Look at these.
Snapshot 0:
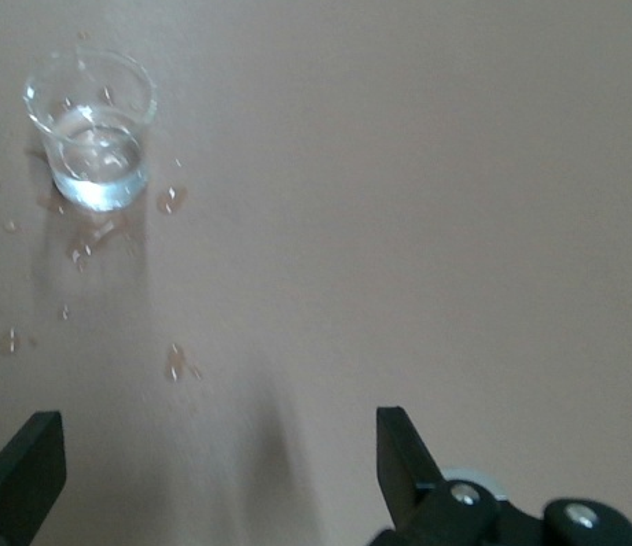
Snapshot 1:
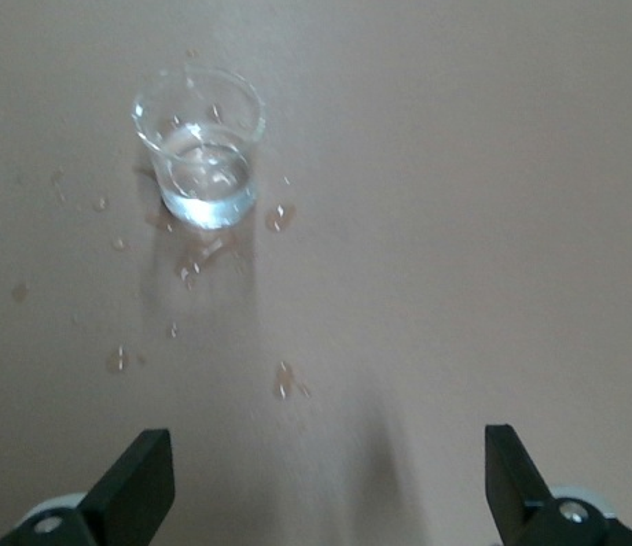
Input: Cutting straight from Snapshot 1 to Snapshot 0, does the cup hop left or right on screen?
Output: Left
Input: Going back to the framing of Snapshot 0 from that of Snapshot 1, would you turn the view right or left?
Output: Right
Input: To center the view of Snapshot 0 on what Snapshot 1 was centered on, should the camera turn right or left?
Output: Left
